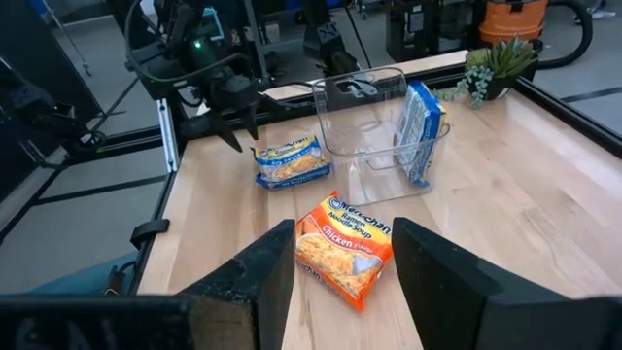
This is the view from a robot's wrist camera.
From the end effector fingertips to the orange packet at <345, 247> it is twenty-nine centimetres.
